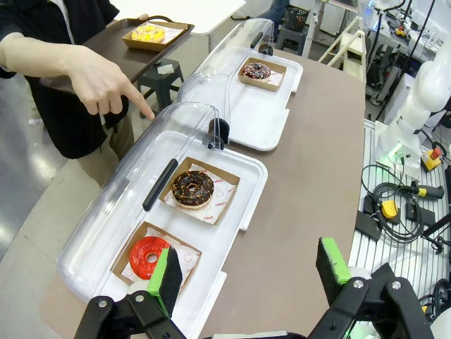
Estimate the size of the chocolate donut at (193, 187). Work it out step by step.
Actual size ~ 9.3 cm
Opposite edges: (172, 189), (213, 189)
Size in pixels = 213 - 172 = 41 px
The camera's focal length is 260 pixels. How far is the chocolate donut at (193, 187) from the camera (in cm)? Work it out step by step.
Distance = focal length * actual size / size in pixels = 260 * 9.3 / 41 = 59.0 cm
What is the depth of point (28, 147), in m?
1.75
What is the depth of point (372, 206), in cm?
72.9
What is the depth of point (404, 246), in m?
0.66
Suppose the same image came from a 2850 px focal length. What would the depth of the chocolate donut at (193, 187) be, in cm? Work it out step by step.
Distance = focal length * actual size / size in pixels = 2850 * 9.3 / 41 = 646.5 cm
